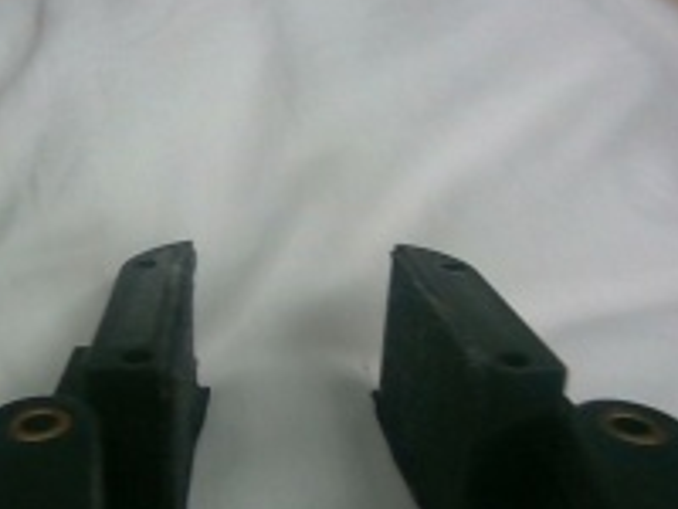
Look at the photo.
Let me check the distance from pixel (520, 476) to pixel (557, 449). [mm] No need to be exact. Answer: 7 millimetres
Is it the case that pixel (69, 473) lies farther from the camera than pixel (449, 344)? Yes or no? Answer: no
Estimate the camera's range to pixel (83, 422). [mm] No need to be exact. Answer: 69 millimetres
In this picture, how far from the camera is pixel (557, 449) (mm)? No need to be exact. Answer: 76 millimetres
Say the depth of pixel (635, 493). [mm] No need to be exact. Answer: 65 millimetres
